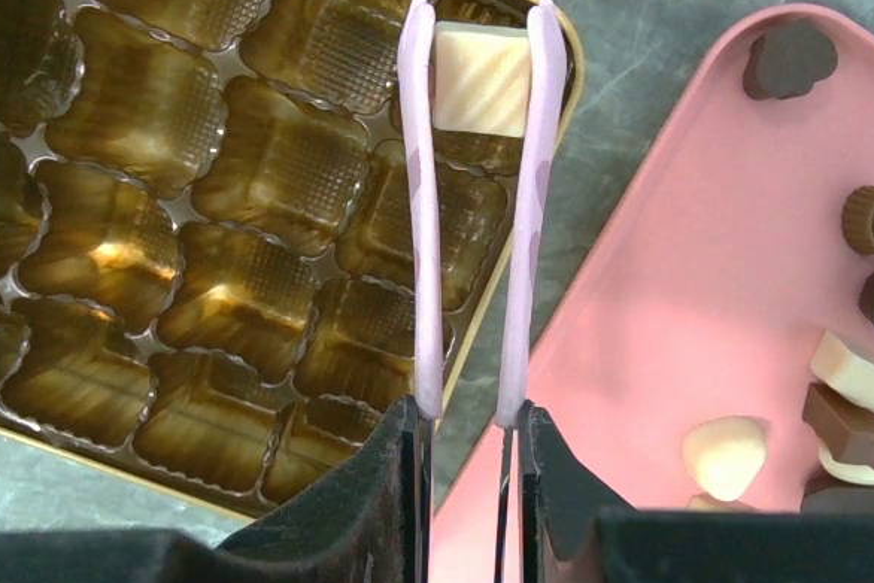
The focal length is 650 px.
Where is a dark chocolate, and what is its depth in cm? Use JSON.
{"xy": [859, 437], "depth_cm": 22.6}
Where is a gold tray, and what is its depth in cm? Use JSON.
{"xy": [139, 266], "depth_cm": 23.3}
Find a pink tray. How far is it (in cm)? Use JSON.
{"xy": [715, 284], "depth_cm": 24.6}
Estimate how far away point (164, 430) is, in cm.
22.2
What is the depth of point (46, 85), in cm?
21.7
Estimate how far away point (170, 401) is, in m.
0.231
